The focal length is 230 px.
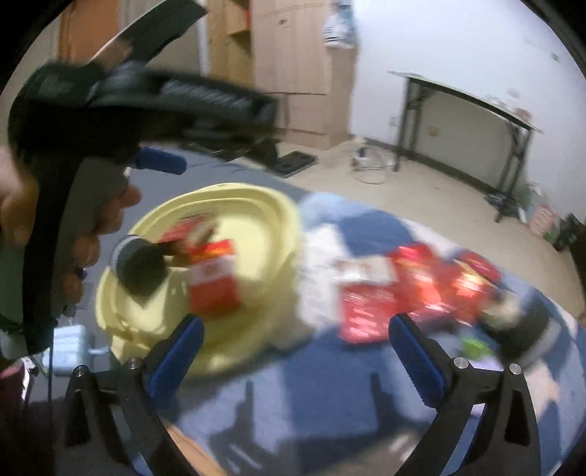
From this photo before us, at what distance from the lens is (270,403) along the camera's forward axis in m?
0.164

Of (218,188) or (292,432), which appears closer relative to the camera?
(292,432)

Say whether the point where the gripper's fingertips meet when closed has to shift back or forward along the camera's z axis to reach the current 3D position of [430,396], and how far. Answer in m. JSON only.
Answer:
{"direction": "back", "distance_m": 0.064}

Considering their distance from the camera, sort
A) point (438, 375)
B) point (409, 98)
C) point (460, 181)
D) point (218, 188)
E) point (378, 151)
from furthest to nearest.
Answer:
1. point (378, 151)
2. point (460, 181)
3. point (409, 98)
4. point (218, 188)
5. point (438, 375)

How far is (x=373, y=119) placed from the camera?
1.653 meters

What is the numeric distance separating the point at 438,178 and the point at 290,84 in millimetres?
1362

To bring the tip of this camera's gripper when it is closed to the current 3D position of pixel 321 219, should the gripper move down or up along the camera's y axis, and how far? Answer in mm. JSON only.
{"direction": "up", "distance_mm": 81}

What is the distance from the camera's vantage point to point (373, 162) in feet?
5.028

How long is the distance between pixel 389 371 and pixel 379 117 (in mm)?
2020

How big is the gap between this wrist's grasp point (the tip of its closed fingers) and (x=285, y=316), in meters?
0.097

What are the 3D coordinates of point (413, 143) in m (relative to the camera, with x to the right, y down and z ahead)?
(0.987, -0.901, 1.546)

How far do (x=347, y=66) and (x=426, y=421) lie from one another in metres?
2.054

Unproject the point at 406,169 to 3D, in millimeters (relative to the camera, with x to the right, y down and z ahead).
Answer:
(841, -615, 1476)

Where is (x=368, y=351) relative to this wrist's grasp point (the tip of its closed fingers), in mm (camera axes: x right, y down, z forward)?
(68, 55, 58)

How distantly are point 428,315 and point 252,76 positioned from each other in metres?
2.312

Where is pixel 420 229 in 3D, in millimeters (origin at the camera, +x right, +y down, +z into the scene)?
(177, -31, 285)

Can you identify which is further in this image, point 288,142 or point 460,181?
point 288,142

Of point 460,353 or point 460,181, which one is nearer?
point 460,353

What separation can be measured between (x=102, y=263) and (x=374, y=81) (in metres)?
2.078

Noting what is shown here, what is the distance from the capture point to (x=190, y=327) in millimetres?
99

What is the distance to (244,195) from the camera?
31.7cm

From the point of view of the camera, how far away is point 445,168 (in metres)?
1.474

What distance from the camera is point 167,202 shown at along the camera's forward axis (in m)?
0.335

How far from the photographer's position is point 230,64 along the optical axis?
5.085 feet

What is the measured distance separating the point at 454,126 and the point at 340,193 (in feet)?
3.856

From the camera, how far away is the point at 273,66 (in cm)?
139.8

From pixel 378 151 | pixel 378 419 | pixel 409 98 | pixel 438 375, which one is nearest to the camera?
pixel 438 375
